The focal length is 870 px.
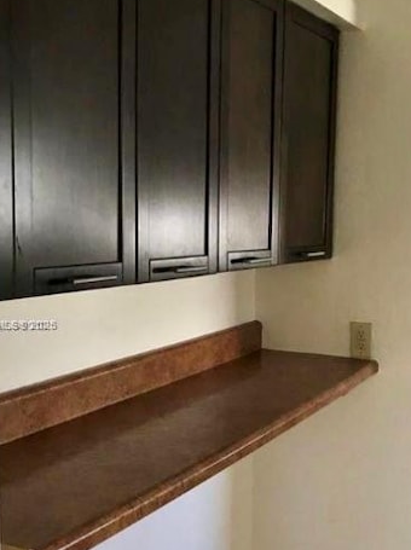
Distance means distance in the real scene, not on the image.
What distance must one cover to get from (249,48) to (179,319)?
840 millimetres

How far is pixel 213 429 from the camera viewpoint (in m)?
2.11

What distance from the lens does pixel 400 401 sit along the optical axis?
2948 millimetres

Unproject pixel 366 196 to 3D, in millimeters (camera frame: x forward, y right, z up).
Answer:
(2956, 548, 267)

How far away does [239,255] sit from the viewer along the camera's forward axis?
239 centimetres

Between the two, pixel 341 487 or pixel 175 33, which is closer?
pixel 175 33

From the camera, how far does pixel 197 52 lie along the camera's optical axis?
2.12 metres

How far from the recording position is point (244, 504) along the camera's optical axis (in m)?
3.19

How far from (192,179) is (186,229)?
0.12 metres

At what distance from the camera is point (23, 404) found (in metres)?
2.03

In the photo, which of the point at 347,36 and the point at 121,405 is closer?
the point at 121,405

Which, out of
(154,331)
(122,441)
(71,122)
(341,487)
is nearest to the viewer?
(71,122)

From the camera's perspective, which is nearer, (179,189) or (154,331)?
(179,189)

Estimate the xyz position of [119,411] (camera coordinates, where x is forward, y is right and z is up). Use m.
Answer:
(2.29, -0.22, -0.36)

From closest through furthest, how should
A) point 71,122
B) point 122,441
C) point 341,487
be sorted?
point 71,122, point 122,441, point 341,487

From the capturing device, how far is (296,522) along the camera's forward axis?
3.16m

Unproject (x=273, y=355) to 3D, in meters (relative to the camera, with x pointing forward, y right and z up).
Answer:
(3.07, 0.24, -0.29)

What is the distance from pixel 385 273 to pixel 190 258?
3.40ft

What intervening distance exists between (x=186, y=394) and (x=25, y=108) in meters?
1.16

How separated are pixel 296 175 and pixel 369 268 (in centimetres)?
47

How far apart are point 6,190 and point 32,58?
24cm

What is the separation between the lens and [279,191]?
2.60 meters

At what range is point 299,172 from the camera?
275cm
